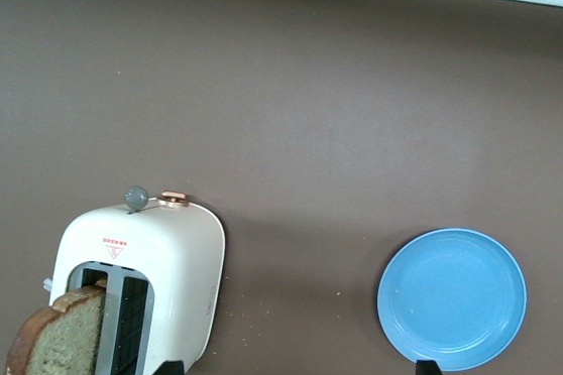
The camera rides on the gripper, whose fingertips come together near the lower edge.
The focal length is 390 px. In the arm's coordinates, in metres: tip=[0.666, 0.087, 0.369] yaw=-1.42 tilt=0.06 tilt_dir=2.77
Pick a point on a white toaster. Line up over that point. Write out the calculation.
White toaster: at (171, 266)
Where the gripper would land: (327, 227)
Error right in the picture ≈ -0.148 m
Error up in the picture ≈ -0.011 m
Picture right, in the arm's axes = (cos(yaw), sin(yaw)) = (cos(-1.42), sin(-1.42)) = (0.150, -0.989)
Picture up, in the arm's axes = (-sin(yaw), cos(yaw)) = (0.989, 0.150)
Move = error right · picture right + error up · picture up = -0.148 · (0.150, -0.989) + (-0.011) · (0.989, 0.150) = (-0.033, 0.145) m
Target = tip + move = (0.666, 0.087) + (-0.033, 0.145) = (0.633, 0.232) m
Distance to move = √((-0.033)² + 0.145²) = 0.149 m
Lined up already (within 0.02 m)? 0.149 ≥ 0.02, so no
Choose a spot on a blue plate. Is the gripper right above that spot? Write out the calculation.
Blue plate: at (453, 298)
Where the gripper would land: (327, 227)
Error right in the picture ≈ 0.173 m
Error up in the picture ≈ -0.101 m
Picture right, in the arm's axes = (cos(yaw), sin(yaw)) = (cos(-1.42), sin(-1.42)) = (0.150, -0.989)
Picture up, in the arm's axes = (-sin(yaw), cos(yaw)) = (0.989, 0.150)
Move = error right · picture right + error up · picture up = 0.173 · (0.150, -0.989) + (-0.101) · (0.989, 0.150) = (-0.074, -0.186) m
Target = tip + move = (0.666, 0.087) + (-0.074, -0.186) = (0.592, -0.099) m
Distance to move = √((-0.074)² + (-0.186)²) = 0.200 m
Lined up (within 0.02 m)? 0.200 ≥ 0.02, so no
